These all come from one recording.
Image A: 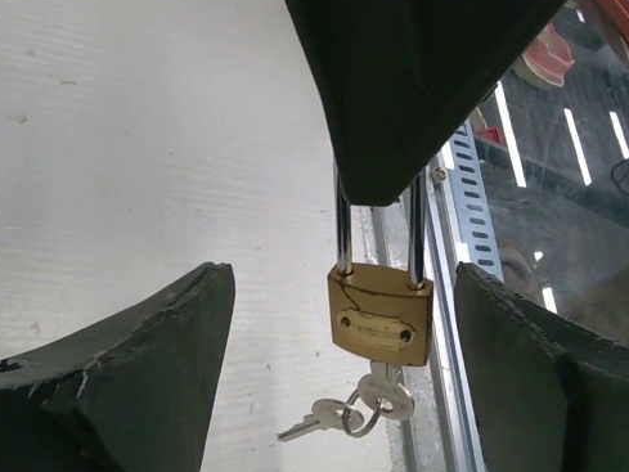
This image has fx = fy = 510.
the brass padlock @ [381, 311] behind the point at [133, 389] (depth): 0.057 m.
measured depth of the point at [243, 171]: 0.281 m.
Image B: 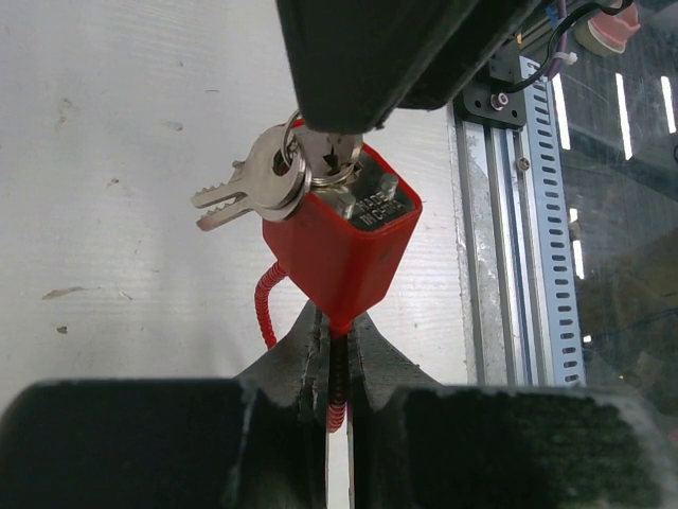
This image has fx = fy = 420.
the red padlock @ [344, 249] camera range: 0.073 m.
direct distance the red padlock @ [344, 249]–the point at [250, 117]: 0.188 m.
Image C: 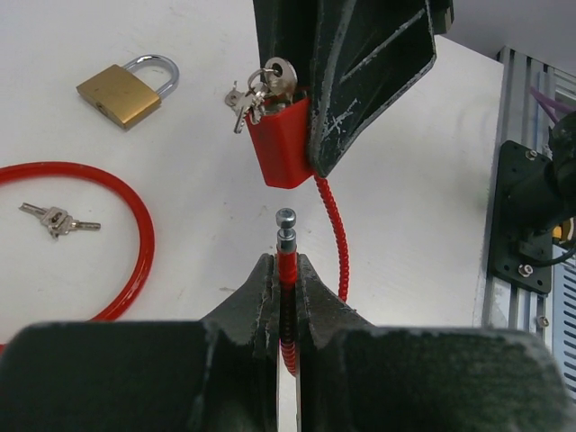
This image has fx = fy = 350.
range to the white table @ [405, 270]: 0.358 m.
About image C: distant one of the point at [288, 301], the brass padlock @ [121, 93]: The brass padlock @ [121, 93].
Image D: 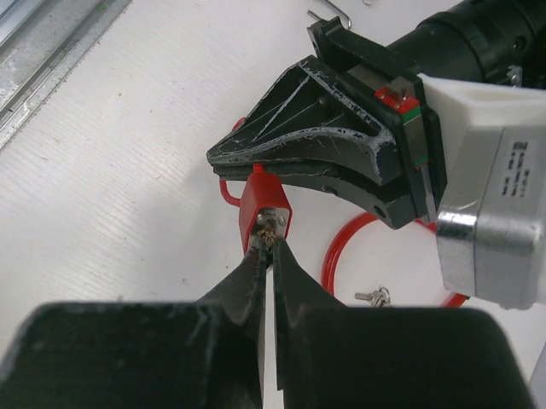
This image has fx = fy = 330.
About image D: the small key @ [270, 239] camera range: 0.144 m.
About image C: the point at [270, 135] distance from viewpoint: 0.128 m.
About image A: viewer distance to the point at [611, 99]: 0.583 m.
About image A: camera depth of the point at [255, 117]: 0.297 m.
